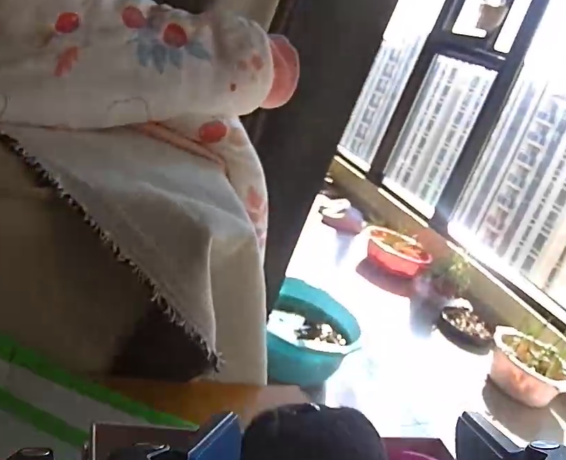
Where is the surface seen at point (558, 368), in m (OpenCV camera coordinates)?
(1.003, 0.491, 1.674)

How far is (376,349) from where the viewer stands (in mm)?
1655

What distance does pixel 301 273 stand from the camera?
6.574 ft

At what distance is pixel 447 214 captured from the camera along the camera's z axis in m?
2.640

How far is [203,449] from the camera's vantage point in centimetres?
10.8

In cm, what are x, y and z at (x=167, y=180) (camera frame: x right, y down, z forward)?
(-7.6, -3.4, 34.0)

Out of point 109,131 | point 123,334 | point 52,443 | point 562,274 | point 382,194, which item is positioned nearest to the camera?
point 52,443

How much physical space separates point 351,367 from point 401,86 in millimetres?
2140

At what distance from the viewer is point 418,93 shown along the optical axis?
3.022 m

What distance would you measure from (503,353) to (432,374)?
28.3 cm

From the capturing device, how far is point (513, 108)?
240.6 cm

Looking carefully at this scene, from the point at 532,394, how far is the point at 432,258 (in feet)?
3.256

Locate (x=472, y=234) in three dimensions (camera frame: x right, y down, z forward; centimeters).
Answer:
(95.5, 1.2, 253.4)

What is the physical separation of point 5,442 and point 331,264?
198.2cm

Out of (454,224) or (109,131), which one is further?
(454,224)

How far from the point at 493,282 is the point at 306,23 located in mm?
1731

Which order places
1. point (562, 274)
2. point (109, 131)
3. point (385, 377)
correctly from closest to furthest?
point (109, 131) → point (385, 377) → point (562, 274)

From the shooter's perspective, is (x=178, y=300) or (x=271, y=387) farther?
(x=271, y=387)

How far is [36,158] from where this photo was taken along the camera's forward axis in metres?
0.294

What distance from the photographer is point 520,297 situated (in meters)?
2.104

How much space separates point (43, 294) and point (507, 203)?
241.7 cm

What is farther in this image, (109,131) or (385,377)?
(385,377)

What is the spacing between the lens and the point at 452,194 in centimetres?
263.5
